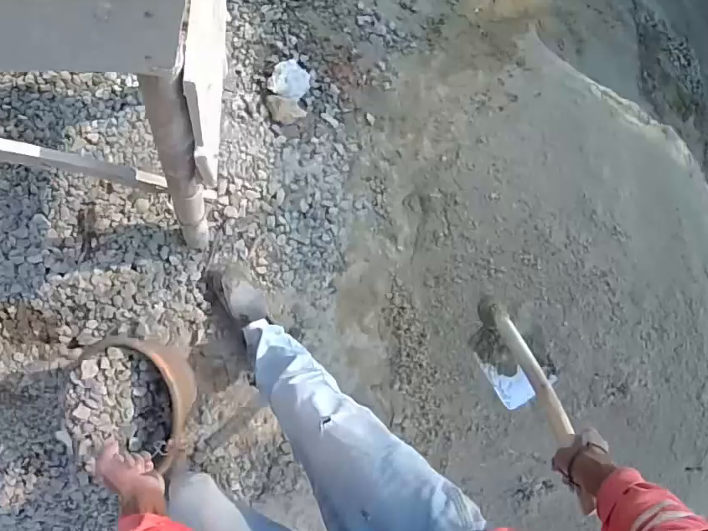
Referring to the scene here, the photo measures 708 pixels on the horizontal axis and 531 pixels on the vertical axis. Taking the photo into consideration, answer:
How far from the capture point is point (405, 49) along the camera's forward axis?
1.634m

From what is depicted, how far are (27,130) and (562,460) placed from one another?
4.489ft

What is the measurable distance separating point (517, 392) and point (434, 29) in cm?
124.1

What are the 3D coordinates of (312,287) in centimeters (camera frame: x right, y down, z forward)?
(-11.3, 6.1, 142.0)

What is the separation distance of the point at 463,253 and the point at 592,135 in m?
0.616

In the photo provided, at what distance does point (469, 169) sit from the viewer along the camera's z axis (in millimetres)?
1504

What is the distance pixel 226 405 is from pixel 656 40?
280.1cm

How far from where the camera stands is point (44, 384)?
1.088 meters

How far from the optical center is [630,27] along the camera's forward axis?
2349mm

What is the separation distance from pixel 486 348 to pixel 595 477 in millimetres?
602

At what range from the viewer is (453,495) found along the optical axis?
0.589 metres

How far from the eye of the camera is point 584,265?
139.3cm

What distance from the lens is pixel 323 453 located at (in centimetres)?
72.1

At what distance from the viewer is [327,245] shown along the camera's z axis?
1.446 meters

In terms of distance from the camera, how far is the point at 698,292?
1.329m

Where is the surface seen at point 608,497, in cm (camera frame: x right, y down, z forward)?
(31.7, 26.6, 51.0)

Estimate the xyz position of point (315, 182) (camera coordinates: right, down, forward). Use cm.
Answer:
(-10.8, -23.4, 145.1)
